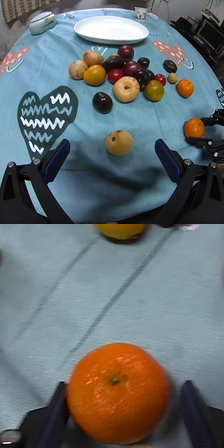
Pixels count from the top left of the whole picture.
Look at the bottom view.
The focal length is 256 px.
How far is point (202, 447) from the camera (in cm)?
7.9
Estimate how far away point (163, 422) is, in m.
0.117
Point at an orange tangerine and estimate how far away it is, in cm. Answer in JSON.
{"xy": [117, 391], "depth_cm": 9.5}
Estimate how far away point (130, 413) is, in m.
0.093
